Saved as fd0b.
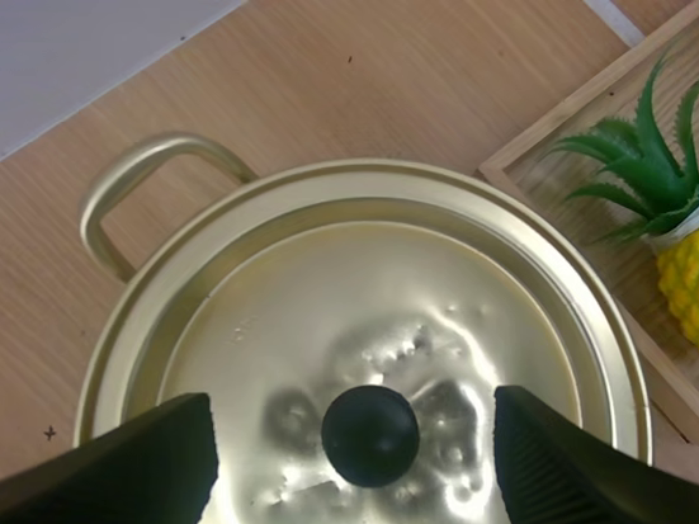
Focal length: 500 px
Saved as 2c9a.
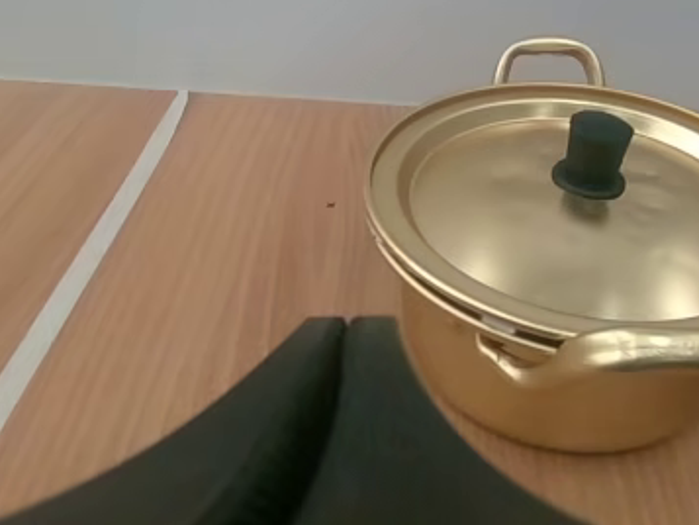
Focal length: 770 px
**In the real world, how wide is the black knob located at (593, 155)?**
About 0.8 in.

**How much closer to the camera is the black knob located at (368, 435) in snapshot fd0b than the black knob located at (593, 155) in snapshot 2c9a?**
6.3 in.

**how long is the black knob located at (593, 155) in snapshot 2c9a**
About 1.3 in.

